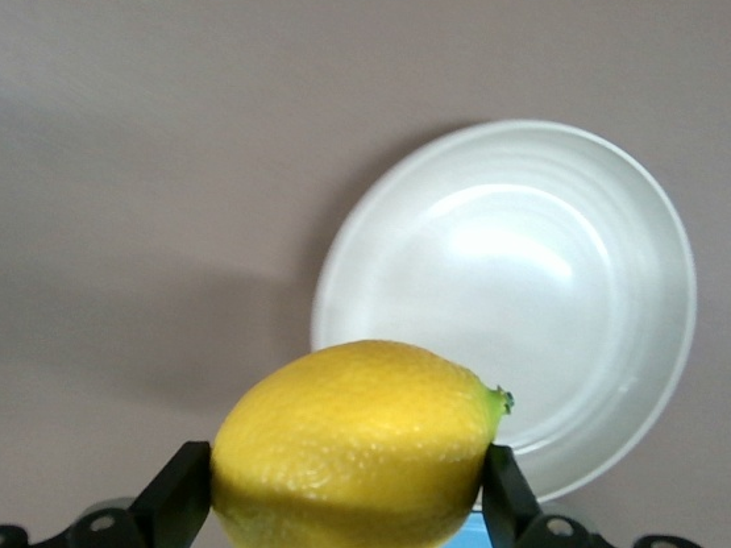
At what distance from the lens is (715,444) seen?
1.010ft

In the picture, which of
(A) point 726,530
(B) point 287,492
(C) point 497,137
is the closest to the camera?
(B) point 287,492

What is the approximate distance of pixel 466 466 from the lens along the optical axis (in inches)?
5.35

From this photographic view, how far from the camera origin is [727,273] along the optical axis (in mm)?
289

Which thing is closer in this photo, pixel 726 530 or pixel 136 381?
pixel 136 381

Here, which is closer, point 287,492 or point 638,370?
point 287,492

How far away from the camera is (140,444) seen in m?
0.255

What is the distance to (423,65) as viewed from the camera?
0.814 ft

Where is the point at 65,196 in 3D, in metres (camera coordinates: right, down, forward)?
(-0.135, -0.035, 0.232)

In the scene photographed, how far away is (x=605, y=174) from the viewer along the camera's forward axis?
10.02 inches

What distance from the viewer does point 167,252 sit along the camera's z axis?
0.245 metres

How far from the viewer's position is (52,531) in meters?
0.252

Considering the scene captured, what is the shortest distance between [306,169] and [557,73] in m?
0.137

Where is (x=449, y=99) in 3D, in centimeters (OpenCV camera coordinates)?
(4.2, -8.6, 25.2)

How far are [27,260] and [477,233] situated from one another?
0.212 metres

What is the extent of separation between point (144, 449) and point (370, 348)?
16.7cm

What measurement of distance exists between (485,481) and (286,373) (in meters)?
0.065

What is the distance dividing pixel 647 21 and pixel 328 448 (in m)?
0.268

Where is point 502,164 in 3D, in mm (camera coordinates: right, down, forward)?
(67, -54, 250)

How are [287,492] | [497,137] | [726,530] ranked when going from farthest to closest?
1. [726,530]
2. [497,137]
3. [287,492]

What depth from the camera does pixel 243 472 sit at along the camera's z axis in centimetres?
13.2

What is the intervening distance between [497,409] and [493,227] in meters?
0.129
